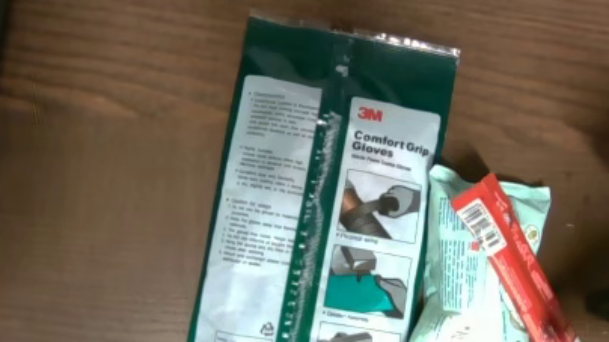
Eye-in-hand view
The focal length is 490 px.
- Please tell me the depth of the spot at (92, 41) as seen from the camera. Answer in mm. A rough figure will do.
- 316 mm
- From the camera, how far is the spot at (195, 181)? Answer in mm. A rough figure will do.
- 306 mm
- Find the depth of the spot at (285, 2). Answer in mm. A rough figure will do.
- 327 mm
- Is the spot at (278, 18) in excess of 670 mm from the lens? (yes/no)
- no
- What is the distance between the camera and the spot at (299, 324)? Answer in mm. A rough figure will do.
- 283 mm
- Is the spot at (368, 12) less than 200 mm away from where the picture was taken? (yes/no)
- no
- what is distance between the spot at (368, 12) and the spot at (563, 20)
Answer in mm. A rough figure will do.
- 136 mm
